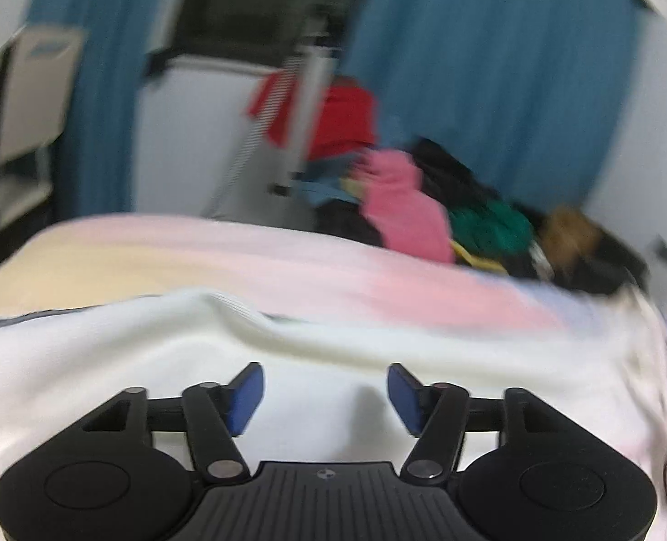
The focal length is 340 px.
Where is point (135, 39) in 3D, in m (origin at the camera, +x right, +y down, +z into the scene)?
(-0.849, -1.024, 1.061)

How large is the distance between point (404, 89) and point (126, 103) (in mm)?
1261

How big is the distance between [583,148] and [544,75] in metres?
0.546

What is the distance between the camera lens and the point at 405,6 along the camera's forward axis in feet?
3.833

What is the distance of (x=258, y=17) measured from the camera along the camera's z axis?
49.72 inches

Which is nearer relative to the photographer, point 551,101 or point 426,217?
point 426,217

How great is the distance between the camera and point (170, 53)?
4.013 ft

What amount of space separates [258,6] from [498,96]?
1.249 m

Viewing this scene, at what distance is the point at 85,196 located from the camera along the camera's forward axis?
1.347 metres

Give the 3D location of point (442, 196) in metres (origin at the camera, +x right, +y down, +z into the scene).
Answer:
(0.412, -0.285, 1.246)

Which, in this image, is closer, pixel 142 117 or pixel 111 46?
pixel 111 46

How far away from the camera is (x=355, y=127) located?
44.86 inches

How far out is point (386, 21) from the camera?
1.200m

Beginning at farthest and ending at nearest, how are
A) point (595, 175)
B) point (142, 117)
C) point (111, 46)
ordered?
point (595, 175) → point (142, 117) → point (111, 46)

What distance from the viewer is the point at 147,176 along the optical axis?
1.499 meters

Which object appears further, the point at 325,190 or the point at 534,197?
the point at 534,197

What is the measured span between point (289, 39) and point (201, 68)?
422 millimetres

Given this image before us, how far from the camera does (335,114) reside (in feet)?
3.627

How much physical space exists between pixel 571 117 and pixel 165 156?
7.296 ft

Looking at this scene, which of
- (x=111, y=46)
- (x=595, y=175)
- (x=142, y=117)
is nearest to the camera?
(x=111, y=46)

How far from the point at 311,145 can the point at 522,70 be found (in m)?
1.241

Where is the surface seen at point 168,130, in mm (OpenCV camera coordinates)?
(-777, -676, 1409)

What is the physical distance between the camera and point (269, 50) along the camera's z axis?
1324 mm
